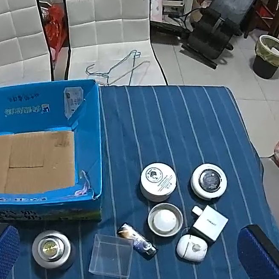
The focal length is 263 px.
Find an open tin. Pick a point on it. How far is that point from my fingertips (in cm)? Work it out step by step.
Where the fingertips would meet: at (128, 222), depth: about 12.9 cm
Open tin: at (164, 220), depth: about 45.4 cm
Ahead = object depth - fingertip depth = 45.4 - 12.9 = 32.5 cm
Right of the fingertips: about 6.8 cm
Down from the fingertips: about 8.9 cm
Total distance = sqrt(ahead^2 + right^2 + down^2) = sqrt(32.5^2 + 6.8^2 + 8.9^2) = 34.4 cm
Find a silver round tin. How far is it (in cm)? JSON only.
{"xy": [51, 250], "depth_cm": 39.6}
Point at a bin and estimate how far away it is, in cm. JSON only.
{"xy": [271, 55], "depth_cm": 151.6}
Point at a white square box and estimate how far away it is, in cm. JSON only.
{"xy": [209, 224], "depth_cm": 44.3}
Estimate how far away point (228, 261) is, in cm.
43.0
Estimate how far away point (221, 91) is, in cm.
64.5
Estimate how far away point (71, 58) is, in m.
1.139
